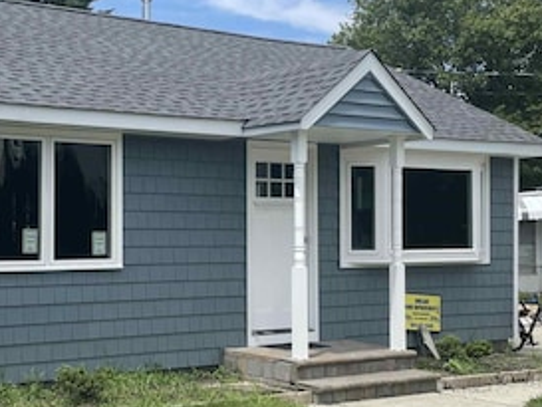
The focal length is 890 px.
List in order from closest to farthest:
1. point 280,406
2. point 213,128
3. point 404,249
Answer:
point 280,406 < point 213,128 < point 404,249

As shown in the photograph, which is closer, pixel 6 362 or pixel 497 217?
pixel 6 362

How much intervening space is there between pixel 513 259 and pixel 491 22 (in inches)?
960

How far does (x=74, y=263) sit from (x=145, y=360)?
1.30 metres

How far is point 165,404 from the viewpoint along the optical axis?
795 cm

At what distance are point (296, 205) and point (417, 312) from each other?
243 centimetres

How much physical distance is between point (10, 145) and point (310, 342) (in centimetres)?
413

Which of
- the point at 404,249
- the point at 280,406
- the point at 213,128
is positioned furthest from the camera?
the point at 404,249

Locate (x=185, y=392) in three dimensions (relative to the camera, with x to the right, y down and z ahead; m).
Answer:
(-0.82, 1.83, 8.51)

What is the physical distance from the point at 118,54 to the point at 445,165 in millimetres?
4368

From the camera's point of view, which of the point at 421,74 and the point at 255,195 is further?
the point at 421,74

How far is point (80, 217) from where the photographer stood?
8774 mm

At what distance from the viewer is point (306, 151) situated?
32.2ft

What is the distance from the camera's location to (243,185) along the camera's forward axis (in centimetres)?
999

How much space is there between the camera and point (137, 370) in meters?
8.99

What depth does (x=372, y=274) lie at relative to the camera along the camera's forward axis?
36.1 feet

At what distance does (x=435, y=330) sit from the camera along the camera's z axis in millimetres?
10695

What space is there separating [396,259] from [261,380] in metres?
2.15

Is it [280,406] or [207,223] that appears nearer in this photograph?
[280,406]

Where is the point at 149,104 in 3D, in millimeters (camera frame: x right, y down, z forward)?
(-1251, -1023, 9129)

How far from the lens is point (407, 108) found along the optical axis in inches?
389

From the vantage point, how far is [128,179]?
9.05 meters

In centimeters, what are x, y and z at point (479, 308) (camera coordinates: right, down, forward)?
(271, 139, 1207)
